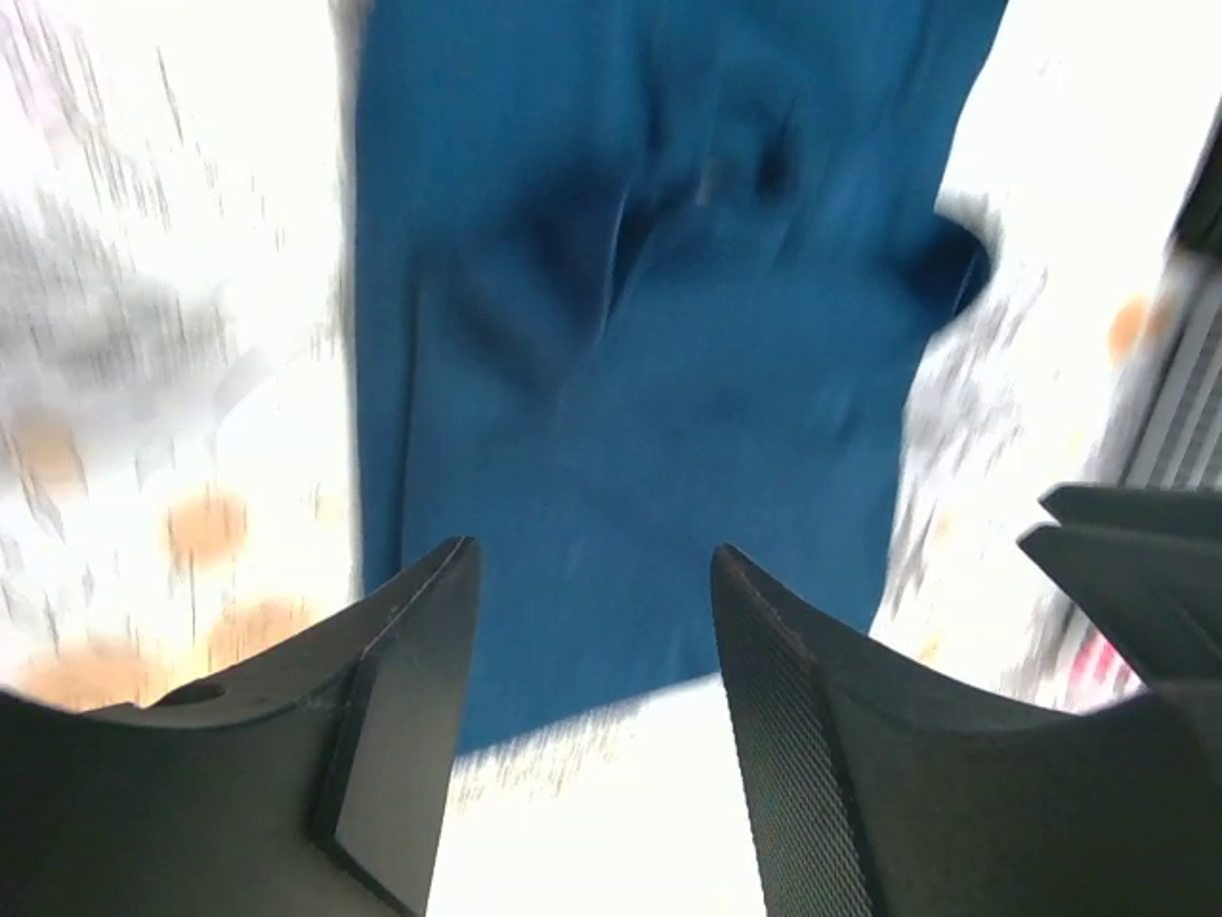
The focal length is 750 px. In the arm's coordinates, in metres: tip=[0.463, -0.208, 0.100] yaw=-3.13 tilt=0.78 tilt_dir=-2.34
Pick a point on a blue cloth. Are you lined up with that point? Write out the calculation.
Blue cloth: at (659, 268)
Going straight down, the gripper lands at: (458, 466)
Error right in the picture ≈ 0.065 m
Error up in the picture ≈ 0.047 m
Picture right, in the arm's axes = (cos(yaw), sin(yaw)) = (cos(-3.13), sin(-3.13)) = (-1.000, -0.012)
Picture up, in the arm's axes = (-sin(yaw), cos(yaw)) = (0.012, -1.000)
Move = error right · picture right + error up · picture up = 0.065 · (-1.000, -0.012) + 0.047 · (0.012, -1.000) = (-0.064, -0.048) m
New position = tip + move = (0.463, -0.208) + (-0.064, -0.048) = (0.399, -0.256) m
Distance to move = √((-0.064)² + (-0.048)²) = 0.080 m
Lined up (within 0.02 m)? 0.080 ≥ 0.02, so no
